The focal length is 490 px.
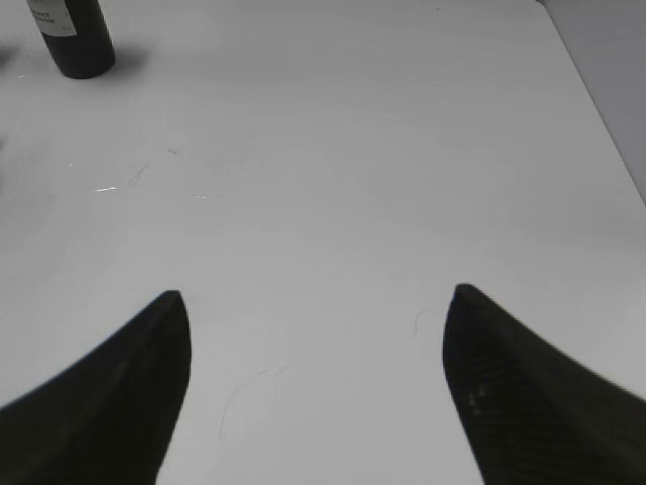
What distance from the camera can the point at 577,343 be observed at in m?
0.340

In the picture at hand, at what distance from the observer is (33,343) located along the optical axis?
332 millimetres

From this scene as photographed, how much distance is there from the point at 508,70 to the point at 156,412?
0.516 meters

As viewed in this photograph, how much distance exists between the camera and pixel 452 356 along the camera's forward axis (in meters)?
0.116

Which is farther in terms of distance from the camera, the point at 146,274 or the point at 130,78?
the point at 130,78

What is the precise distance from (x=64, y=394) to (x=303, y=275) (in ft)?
0.958

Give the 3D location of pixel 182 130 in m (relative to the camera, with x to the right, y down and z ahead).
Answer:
(-0.131, -0.086, 0.456)

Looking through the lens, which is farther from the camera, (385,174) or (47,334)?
(385,174)

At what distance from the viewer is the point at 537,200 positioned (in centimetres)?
41.5

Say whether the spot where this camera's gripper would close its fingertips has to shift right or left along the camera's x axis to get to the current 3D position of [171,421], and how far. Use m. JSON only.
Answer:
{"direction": "left", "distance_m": 0.032}

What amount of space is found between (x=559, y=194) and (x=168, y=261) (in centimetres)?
32.3

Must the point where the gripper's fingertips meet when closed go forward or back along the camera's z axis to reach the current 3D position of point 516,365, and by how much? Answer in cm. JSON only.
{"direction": "back", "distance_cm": 3.5}

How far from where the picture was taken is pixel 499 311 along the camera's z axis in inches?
4.12

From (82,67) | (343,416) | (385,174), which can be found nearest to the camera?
(343,416)

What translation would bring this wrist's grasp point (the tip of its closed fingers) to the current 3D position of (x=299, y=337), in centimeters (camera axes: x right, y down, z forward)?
(-1.7, 5.2, 21.7)

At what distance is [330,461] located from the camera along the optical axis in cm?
29.3

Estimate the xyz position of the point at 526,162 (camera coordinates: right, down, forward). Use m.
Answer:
(0.178, -0.055, 0.441)

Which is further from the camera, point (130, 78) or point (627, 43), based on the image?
point (130, 78)

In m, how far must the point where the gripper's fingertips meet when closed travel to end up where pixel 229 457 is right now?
0.212

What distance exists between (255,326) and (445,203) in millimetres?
185

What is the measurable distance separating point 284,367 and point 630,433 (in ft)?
0.910

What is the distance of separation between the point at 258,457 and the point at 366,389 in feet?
0.252

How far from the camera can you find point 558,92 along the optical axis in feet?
1.639

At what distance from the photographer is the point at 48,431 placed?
6.7cm

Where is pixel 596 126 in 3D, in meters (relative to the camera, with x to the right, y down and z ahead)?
(0.255, -0.091, 0.470)

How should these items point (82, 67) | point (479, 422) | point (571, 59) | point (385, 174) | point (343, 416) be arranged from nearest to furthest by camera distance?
1. point (479, 422)
2. point (343, 416)
3. point (385, 174)
4. point (82, 67)
5. point (571, 59)

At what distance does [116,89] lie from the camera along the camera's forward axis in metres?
0.489
